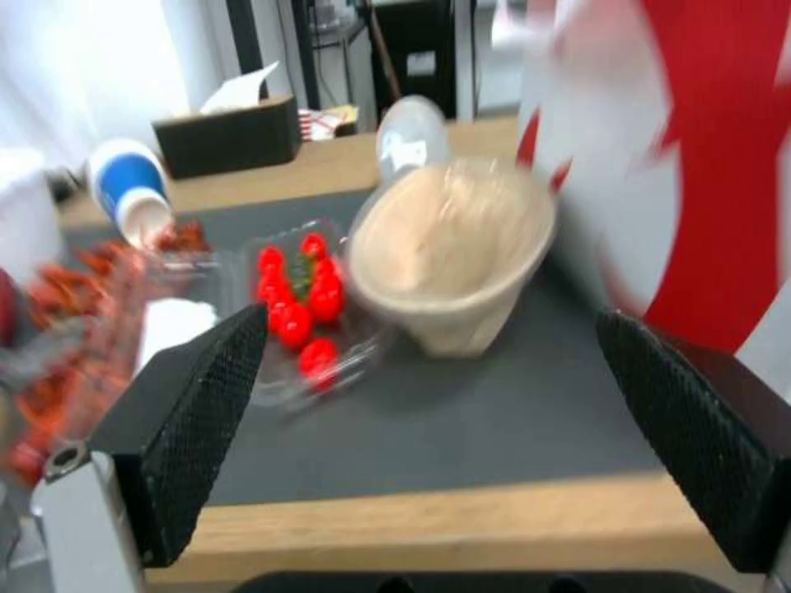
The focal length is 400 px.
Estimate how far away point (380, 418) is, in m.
0.282
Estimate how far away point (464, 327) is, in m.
0.277
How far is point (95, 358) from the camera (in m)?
0.295
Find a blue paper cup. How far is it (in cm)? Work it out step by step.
Pixel: (124, 171)
Edge pixels: (104, 210), (161, 165)
Size in the image = sqrt((161 - 104)^2 + (210 - 165)^2) = 73 px
Real size ≈ 9.3 cm
Distance from the camera = focal length * real size / size in the image = 400 * 9.3 / 73 = 51.0 cm
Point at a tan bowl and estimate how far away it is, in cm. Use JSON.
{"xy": [446, 245], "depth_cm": 36.6}
